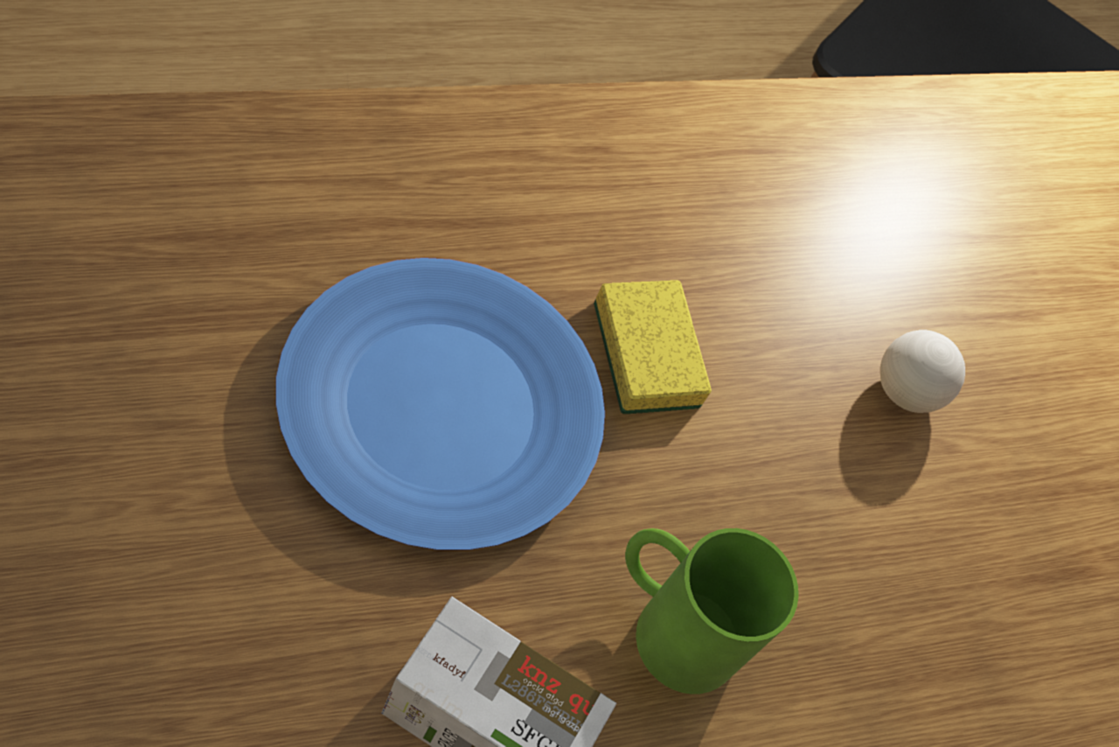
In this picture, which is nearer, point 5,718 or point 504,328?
point 5,718

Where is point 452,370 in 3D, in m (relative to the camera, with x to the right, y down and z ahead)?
(-0.081, -0.002, 1.036)

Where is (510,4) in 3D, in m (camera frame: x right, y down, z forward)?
(-0.090, -0.671, 2.486)

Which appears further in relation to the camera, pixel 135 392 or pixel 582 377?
pixel 582 377

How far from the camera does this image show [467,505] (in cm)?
97.7

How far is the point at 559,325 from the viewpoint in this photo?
1.063 meters

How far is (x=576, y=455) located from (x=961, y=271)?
1.397 feet

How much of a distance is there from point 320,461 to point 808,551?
371 mm

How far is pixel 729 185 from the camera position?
119.9 cm

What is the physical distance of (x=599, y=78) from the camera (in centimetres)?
244.6

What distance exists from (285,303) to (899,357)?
481 millimetres

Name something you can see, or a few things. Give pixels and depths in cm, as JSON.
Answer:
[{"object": "mug", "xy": [725, 592], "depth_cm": 97.2}, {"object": "ball", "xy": [922, 371], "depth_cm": 107.0}]

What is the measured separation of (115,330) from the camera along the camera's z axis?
3.254 ft

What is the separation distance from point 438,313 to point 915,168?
493 mm

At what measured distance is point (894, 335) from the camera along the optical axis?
1.158m

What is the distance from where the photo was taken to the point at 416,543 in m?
0.944

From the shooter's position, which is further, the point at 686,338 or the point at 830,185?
the point at 830,185

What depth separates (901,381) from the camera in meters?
1.079
